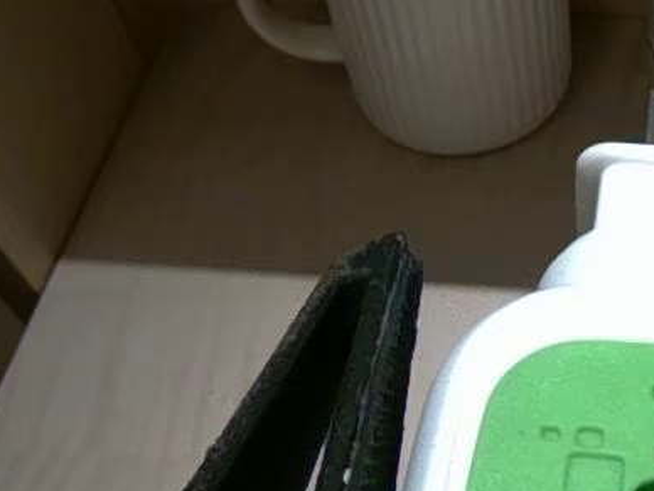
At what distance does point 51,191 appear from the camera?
0.46 meters

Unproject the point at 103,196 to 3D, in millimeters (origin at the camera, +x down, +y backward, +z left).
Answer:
(-19, -477, 87)

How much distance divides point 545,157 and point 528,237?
0.04 metres

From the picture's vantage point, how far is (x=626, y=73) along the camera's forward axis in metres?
0.45

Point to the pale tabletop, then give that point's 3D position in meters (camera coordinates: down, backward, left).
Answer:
(155,424), at (0.063, -0.400, 0.058)

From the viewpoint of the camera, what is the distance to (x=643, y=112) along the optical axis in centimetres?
43.6

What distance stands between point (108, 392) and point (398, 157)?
145mm

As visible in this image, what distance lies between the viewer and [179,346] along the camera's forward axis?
0.42 metres

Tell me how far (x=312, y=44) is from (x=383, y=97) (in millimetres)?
44

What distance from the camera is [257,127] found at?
48.2 centimetres

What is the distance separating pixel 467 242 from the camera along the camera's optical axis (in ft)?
1.37

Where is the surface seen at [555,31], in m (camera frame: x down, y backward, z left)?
(-0.083, -0.420, -0.089)

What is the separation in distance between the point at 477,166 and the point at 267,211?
8.6 cm

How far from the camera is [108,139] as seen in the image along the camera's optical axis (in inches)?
19.45

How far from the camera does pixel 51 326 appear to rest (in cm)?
43.8
